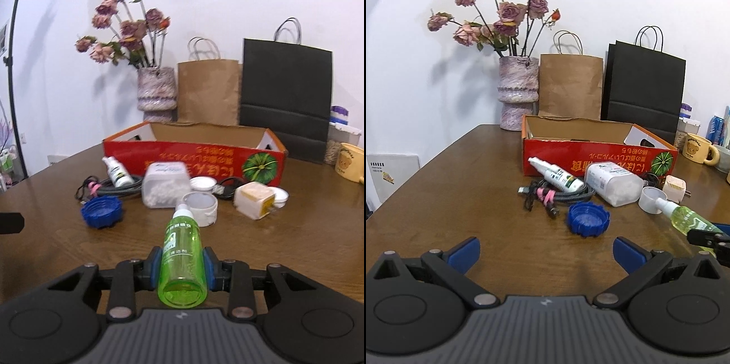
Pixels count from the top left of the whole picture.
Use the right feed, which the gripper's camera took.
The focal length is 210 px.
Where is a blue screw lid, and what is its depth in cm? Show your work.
Pixel: (588, 220)
Opposite edges: (567, 214), (609, 224)
Size in the image = sqrt((609 - 567)^2 + (224 - 214)^2) = 43 px
Physical size: about 5.4 cm
Depth = focal length * physical size / size in the image = 210 * 5.4 / 43 = 26.4 cm
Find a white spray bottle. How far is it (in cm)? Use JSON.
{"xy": [557, 173], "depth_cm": 32.2}
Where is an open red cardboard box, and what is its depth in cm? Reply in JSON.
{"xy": [593, 160], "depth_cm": 37.4}
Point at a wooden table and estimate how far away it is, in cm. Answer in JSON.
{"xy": [464, 196], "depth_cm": 30.9}
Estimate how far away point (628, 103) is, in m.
0.572
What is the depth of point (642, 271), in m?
0.075
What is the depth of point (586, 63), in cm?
57.2
